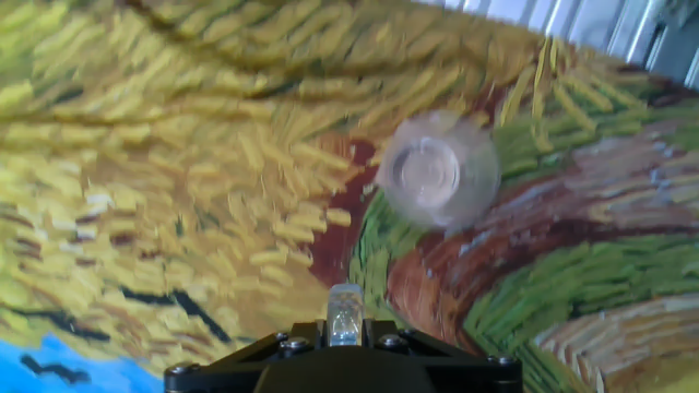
Query: Looking at this photo, is the spot at pixel (196, 114) farther from the camera than the peach-tinted cup at (438, 170)?
Result: yep
Query: How much distance separates the camera from the spot at pixel (643, 174) in cm?
Result: about 46 cm
Query: Please report the distance between the lens and the spot at pixel (650, 344). (in cm)
Result: about 46 cm
Query: Guess how far the spot at pixel (75, 180) is from the lens. (in cm)
Result: about 46 cm
Query: Let me know the depth of the spot at pixel (573, 105). (in cm)
Result: about 46 cm
Query: Depth to the spot at pixel (533, 365), please. (in cm)
Result: about 46 cm
Query: Checking: how far is the spot at pixel (416, 105) from my camera right now in cm?
Result: about 46 cm
